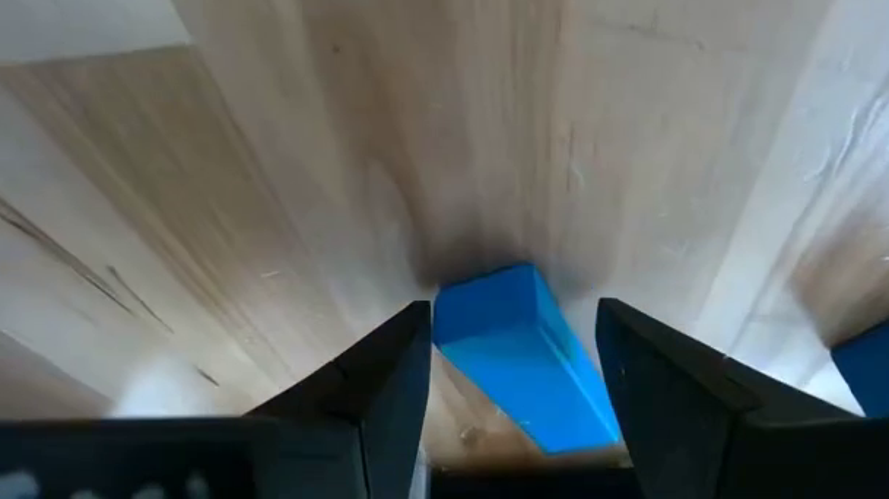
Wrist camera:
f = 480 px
Prompt: What is the Euclidean distance from the gripper fingertips to the short blue block seen at (508, 345)?
Response: 0.4 in

